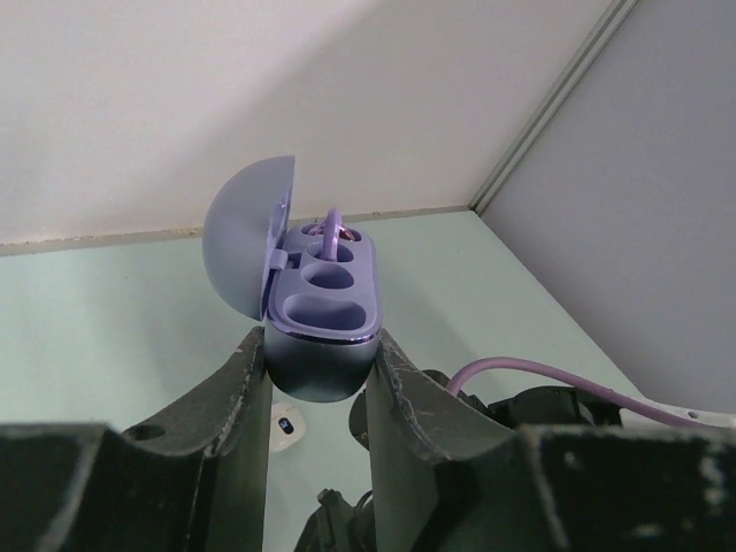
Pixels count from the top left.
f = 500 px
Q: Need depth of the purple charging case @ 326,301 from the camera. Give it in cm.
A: It's 11.6 centimeters away.
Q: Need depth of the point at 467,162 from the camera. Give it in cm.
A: It's 95.2 centimeters away.
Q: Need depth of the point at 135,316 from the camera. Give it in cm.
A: It's 54.5 centimeters away.
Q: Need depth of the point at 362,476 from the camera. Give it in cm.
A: It's 4.0 centimeters away.
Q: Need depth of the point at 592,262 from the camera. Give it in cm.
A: It's 94.3 centimeters away.
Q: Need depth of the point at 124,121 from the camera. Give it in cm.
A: It's 51.6 centimeters away.
